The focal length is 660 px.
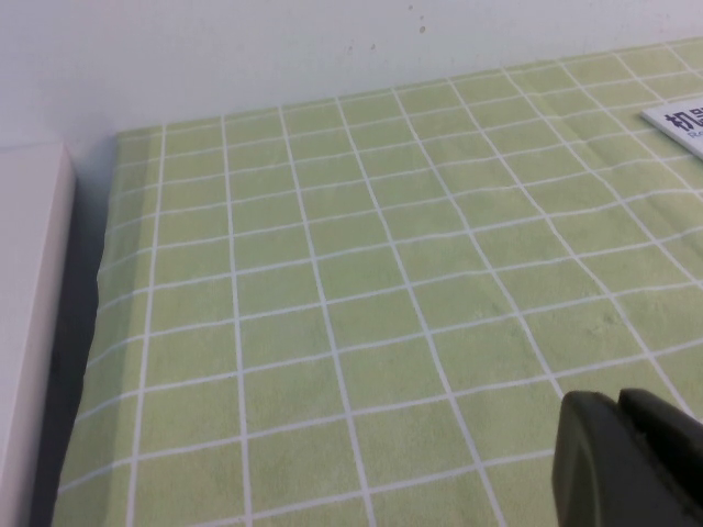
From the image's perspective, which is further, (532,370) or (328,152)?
(328,152)

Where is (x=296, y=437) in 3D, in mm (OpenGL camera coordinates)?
(-24, -77, -309)

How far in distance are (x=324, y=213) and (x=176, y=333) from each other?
132 millimetres

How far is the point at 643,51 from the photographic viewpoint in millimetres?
594

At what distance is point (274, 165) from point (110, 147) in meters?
0.168

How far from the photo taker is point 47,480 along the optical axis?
13.62 inches

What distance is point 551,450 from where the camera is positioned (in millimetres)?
291

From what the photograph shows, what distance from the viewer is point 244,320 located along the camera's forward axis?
0.373m

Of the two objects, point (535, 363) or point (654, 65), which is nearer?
point (535, 363)

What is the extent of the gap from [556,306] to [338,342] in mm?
118

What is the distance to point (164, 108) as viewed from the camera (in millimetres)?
560

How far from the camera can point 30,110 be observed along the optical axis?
542 millimetres

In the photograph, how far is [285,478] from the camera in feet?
0.964

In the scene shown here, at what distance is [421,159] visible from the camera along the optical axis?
0.488 m

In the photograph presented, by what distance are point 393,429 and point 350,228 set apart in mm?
160

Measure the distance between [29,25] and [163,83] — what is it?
10.4 centimetres

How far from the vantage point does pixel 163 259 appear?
1.387 ft

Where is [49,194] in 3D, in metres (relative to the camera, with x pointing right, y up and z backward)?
(-0.222, 0.058, -0.499)

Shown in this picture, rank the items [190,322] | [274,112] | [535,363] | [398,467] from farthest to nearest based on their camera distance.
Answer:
[274,112], [190,322], [535,363], [398,467]

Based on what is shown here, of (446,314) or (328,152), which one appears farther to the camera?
(328,152)

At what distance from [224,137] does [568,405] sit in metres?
0.471

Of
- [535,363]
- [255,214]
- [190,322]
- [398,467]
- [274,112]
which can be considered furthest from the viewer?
[274,112]

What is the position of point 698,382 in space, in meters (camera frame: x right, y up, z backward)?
(0.163, -0.052, -0.312)
